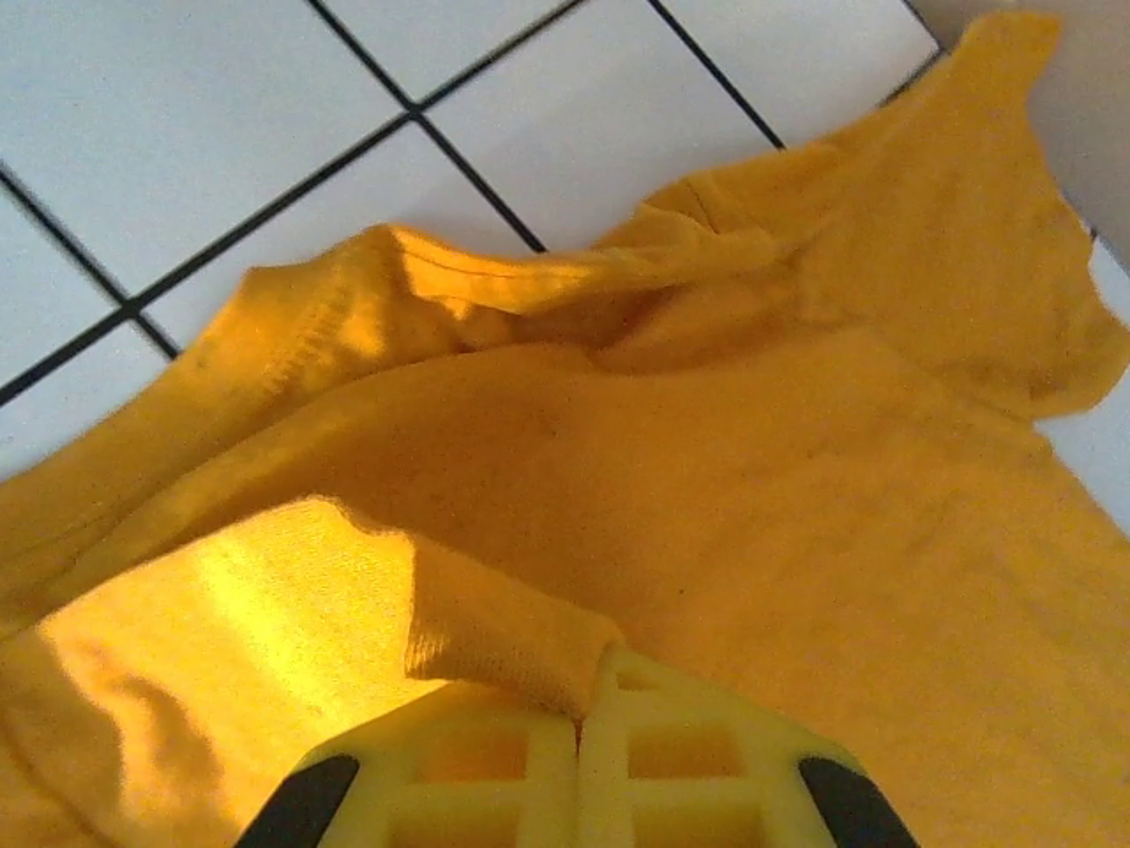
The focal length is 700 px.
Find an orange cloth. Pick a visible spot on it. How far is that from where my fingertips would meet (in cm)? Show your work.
Where the fingertips would meet: at (572, 682), depth ≈ 9.4 cm
Orange cloth: at (731, 431), depth ≈ 22.2 cm
Ahead = object depth - fingertip depth = 22.2 - 9.4 = 12.8 cm
Right of the fingertips ≈ 5.3 cm
Down from the fingertips ≈ -3.3 cm
Total distance = √(ahead² + right² + down²) = √(12.8² + 5.3² + (-3.3)²) = 14.2 cm
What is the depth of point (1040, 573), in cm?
24.9
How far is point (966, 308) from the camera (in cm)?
25.9
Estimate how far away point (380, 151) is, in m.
0.209
